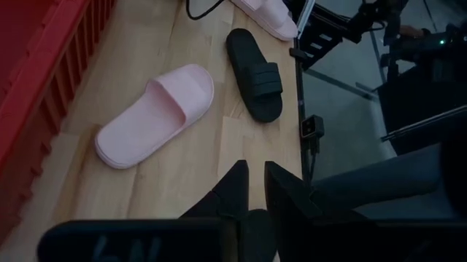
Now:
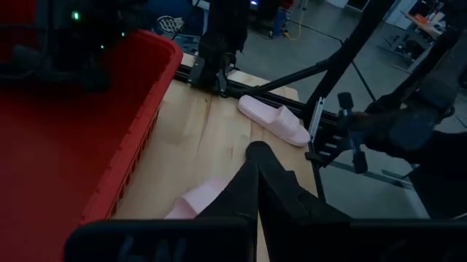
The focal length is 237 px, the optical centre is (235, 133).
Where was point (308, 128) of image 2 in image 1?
[296, 21]
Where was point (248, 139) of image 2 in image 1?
[230, 26]
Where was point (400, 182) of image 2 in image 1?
[368, 95]
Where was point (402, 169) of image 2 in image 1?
[373, 83]
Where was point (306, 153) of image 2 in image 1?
[290, 49]
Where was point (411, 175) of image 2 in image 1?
[380, 88]
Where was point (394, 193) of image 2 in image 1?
[361, 104]
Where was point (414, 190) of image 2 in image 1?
[379, 102]
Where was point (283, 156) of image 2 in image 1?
[266, 49]
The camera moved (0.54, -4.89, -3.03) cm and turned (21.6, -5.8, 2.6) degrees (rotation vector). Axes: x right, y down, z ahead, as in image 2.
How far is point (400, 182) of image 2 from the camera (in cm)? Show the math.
Match in image 1: (368, 95)
Lens distortion: small
Corrected for the turn = (368, 95) rotated by (-21.6, 5.8, -2.6) degrees = (403, 179)
Parallax in x = 403 - 400 = 3 px, too small to triangulate
Depth ≈ 220.4 cm
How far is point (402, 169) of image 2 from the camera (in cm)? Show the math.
Match in image 1: (373, 83)
Lens distortion: small
Corrected for the turn = (373, 83) rotated by (-21.6, 5.8, -2.6) degrees = (405, 166)
Parallax in x = 405 - 402 = 3 px, too small to triangulate
Depth ≈ 236.0 cm
